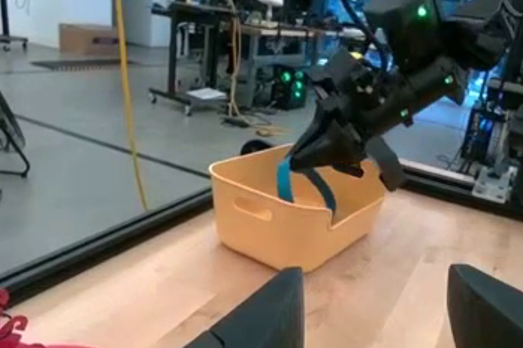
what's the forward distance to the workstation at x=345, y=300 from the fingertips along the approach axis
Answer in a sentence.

The fingertips would draw even with the workstation at x=345, y=300 after a forward move of 281 mm.

